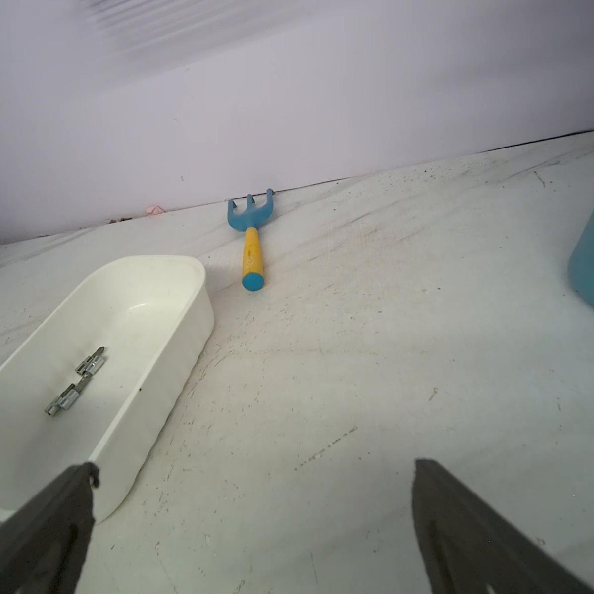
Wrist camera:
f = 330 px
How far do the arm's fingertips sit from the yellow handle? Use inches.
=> 11.5
